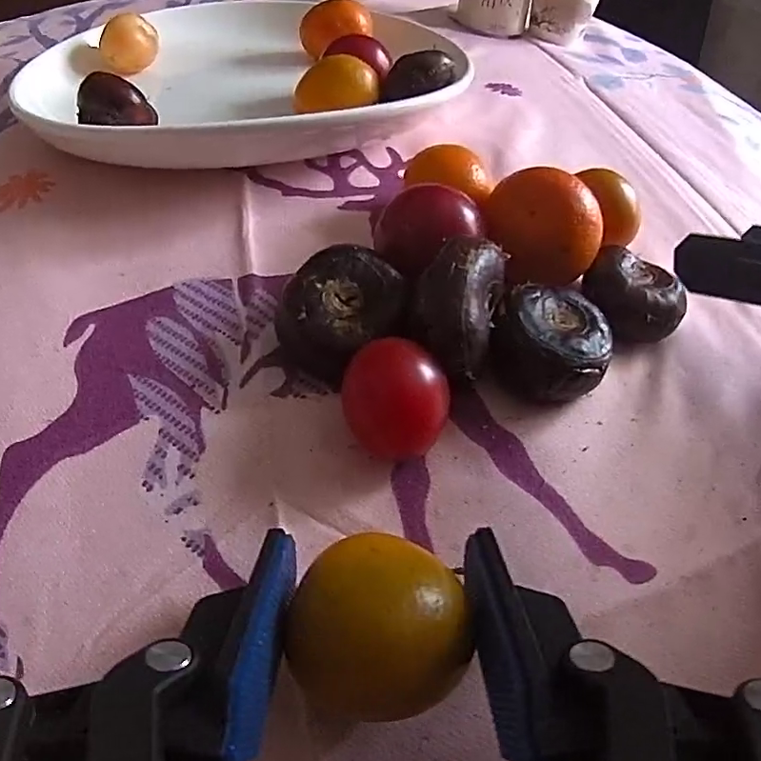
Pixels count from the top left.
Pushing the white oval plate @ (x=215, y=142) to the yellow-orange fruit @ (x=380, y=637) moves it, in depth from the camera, closer
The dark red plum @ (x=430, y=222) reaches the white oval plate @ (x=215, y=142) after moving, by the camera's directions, 7.8 cm left, 4.1 cm up and 2.0 cm forward.
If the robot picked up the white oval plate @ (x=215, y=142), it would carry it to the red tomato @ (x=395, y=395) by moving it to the right in the frame.
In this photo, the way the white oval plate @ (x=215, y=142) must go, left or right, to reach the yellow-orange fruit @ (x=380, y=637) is right.
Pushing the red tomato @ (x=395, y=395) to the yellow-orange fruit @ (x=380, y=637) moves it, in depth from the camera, closer
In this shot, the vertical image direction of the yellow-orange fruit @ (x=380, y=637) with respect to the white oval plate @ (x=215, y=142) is down.
